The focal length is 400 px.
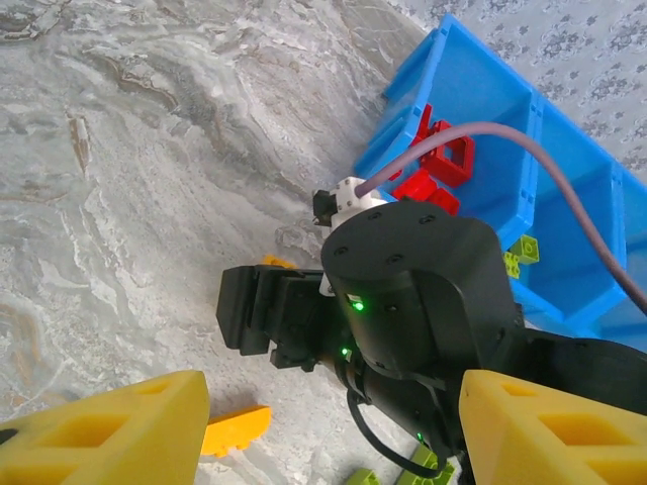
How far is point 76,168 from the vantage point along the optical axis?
31.8 centimetres

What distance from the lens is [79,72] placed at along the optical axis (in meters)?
0.34

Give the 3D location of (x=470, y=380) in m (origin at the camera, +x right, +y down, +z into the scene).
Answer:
(0.031, 0.030, 0.086)

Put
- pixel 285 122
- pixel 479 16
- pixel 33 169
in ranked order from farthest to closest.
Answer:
pixel 479 16
pixel 285 122
pixel 33 169

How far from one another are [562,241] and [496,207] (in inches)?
6.54

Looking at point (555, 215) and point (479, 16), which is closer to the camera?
point (555, 215)

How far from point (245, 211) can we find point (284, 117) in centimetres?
12.5

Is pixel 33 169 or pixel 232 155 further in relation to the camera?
pixel 232 155

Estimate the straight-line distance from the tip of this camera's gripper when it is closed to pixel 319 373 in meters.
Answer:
0.28

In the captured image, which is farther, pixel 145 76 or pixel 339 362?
pixel 145 76

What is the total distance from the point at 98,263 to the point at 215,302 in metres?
0.10

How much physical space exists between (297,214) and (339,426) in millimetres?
202

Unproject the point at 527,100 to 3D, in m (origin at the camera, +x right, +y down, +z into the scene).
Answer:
(0.239, -0.172, 0.473)

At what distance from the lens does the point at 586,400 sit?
0.07 metres

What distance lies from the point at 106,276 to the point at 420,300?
0.844ft

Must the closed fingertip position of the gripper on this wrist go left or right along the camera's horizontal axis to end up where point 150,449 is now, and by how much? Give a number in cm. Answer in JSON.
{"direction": "left", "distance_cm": 3.2}

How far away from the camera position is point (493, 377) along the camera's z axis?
0.08 meters

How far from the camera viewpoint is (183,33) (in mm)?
405

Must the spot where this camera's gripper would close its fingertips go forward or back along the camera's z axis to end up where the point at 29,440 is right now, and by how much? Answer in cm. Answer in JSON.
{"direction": "back", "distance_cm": 3.2}

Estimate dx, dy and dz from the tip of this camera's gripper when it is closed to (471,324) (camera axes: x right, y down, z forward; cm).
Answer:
(5.0, -0.6, 4.8)

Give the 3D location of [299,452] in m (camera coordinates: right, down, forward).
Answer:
(-0.024, 0.174, 0.329)

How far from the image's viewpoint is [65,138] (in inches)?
12.62

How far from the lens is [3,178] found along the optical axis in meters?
0.29

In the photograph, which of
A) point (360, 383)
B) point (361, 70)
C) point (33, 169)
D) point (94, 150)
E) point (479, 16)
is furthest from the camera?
point (479, 16)

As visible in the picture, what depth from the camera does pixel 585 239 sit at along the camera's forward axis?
0.49 metres

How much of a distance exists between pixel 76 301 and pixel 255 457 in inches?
7.13

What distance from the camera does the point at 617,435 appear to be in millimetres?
63
